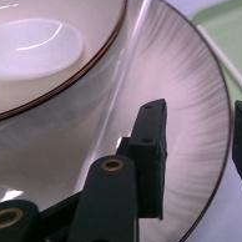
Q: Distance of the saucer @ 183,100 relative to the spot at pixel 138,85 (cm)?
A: ~3.1 cm.
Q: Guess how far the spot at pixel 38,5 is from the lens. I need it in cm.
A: ~16.4 cm.
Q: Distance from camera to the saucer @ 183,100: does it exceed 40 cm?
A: No.
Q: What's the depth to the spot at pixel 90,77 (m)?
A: ~0.098 m.
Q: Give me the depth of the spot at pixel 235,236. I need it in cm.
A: ~13.8 cm.
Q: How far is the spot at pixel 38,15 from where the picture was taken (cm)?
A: ~16.5 cm.
